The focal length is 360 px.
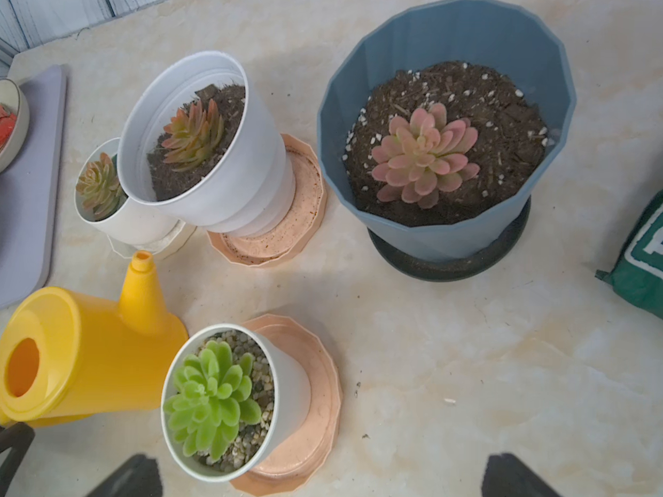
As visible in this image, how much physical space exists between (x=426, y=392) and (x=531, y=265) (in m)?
0.12

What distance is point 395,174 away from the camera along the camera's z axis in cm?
22.1

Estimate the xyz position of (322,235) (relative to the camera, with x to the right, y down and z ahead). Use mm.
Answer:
(-9, -11, 341)

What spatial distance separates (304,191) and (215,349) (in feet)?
0.56

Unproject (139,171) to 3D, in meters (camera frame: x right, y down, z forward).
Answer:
(-0.162, -0.060, 0.297)

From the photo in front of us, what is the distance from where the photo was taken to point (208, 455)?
232 mm

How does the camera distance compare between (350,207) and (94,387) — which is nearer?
(350,207)

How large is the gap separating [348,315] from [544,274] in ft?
0.51

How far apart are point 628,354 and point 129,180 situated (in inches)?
14.96

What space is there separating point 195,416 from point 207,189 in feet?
0.46

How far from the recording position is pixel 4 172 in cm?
56.3

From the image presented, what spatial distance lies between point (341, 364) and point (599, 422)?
0.592 feet

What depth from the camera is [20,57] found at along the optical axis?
65.1 centimetres

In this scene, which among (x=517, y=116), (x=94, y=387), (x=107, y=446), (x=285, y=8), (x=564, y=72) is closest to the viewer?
(x=564, y=72)

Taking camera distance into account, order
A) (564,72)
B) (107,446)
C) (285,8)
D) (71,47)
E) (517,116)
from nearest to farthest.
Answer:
(564,72)
(517,116)
(107,446)
(285,8)
(71,47)

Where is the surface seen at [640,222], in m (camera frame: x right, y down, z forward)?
(0.204, -0.016, 0.243)

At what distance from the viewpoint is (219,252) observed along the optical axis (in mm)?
377

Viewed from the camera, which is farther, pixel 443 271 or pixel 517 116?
pixel 443 271

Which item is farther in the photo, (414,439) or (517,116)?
(414,439)

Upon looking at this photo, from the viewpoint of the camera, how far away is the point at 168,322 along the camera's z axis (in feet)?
1.06

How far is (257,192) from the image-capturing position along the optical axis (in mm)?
287

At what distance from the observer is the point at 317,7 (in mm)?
428

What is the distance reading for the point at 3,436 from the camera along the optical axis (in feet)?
0.87
